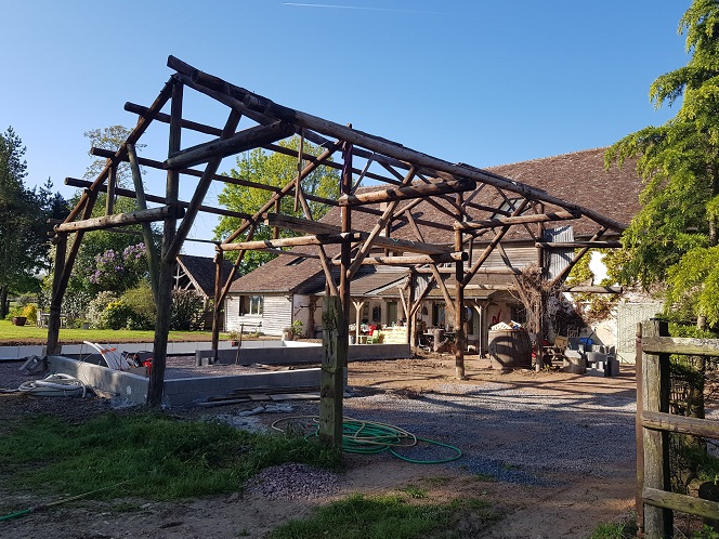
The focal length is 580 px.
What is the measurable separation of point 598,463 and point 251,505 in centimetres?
390

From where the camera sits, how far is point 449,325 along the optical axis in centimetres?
2303

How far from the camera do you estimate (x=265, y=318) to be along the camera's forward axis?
30.0 meters

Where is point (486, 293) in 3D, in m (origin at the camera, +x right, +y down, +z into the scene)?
(4.41, 0.84, 20.16)

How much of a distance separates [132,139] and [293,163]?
32287 millimetres

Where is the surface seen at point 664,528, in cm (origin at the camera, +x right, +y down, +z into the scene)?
(198, 168, 380)

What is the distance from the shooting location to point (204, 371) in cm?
1398

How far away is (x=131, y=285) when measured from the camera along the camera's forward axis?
1341 inches

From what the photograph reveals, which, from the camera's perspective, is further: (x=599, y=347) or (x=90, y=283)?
(x=90, y=283)

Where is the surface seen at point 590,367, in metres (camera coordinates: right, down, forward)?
(6.36, 2.69, 16.04)

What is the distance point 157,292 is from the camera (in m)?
9.02

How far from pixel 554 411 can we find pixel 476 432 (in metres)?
2.61

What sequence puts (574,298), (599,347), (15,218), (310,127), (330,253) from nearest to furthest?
(310,127), (599,347), (574,298), (330,253), (15,218)

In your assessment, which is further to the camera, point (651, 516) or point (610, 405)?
point (610, 405)

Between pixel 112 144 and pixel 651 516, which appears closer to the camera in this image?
pixel 651 516

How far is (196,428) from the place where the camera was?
666 cm

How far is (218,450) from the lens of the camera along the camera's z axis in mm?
6067

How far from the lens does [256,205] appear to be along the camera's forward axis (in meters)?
40.2

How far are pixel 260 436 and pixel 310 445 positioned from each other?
0.74m

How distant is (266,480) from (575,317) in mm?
16306

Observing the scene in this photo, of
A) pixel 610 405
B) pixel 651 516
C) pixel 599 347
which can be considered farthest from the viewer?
pixel 599 347

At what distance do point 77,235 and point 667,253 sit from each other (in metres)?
11.4

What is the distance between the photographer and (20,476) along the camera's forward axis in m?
5.51
